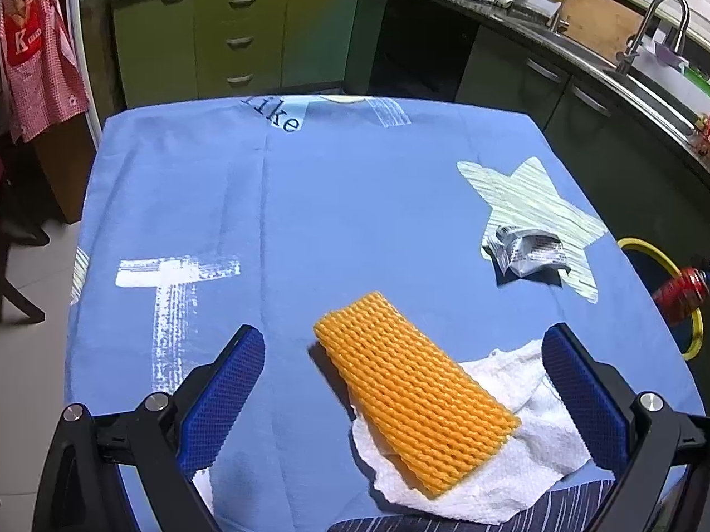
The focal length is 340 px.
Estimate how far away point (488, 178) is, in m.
0.41
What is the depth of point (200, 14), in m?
1.14
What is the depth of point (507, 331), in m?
0.28
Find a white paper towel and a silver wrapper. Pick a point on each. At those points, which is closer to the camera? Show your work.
White paper towel: pixel (546, 447), depth: about 20.1 cm
Silver wrapper: pixel (527, 251), depth: about 31.2 cm
Comparison: 20.1 < 31.2
Answer: white paper towel
